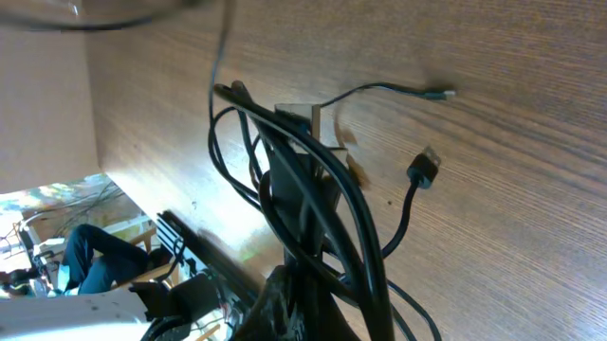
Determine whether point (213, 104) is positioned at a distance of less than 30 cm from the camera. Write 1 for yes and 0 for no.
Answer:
0
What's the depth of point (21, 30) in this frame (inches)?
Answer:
I'd estimate 23.7 in.
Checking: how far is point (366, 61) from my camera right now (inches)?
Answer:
I'd say 11.1 in.
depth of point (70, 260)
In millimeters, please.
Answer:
1576 mm.
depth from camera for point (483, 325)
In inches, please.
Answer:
I'd estimate 10.4 in.
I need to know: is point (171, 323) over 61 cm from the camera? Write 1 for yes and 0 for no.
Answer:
0
